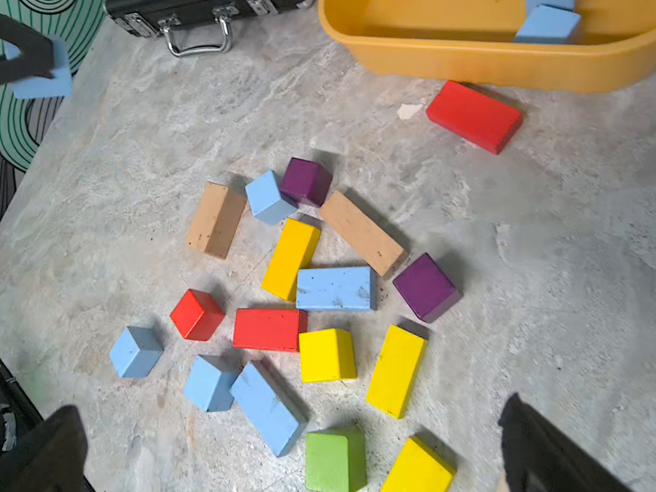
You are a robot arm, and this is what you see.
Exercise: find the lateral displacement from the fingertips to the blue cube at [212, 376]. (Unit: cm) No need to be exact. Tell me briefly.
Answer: Roughly 6 cm left for the blue cube at [212, 376].
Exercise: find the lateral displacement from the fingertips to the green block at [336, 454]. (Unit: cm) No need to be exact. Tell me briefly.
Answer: Roughly 3 cm right for the green block at [336, 454].
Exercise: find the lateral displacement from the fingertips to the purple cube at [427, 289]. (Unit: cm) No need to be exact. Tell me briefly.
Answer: Roughly 9 cm right for the purple cube at [427, 289].
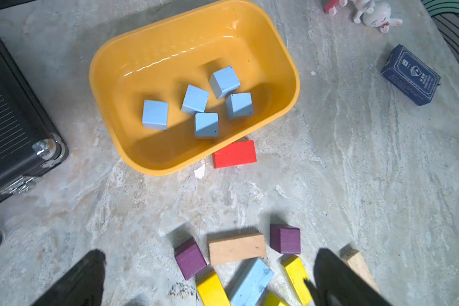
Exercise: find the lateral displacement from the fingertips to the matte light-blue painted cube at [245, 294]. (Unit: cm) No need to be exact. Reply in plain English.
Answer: Roughly 5 cm right for the matte light-blue painted cube at [245, 294].
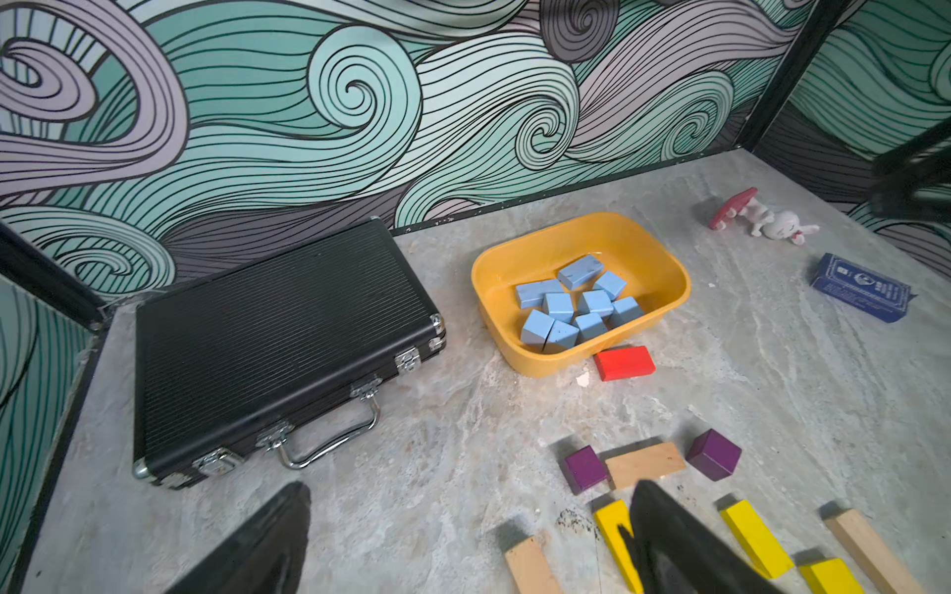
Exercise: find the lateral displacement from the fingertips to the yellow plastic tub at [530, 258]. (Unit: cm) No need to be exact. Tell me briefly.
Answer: Roughly 9 cm right for the yellow plastic tub at [530, 258].
